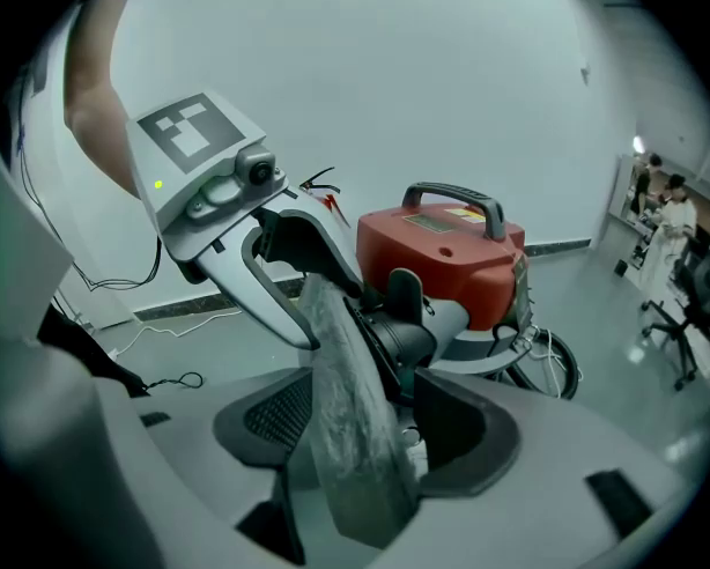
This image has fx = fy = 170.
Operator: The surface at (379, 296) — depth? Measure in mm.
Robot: 189
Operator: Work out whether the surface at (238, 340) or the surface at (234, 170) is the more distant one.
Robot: surface at (238, 340)
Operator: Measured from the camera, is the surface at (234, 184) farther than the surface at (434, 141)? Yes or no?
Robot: no
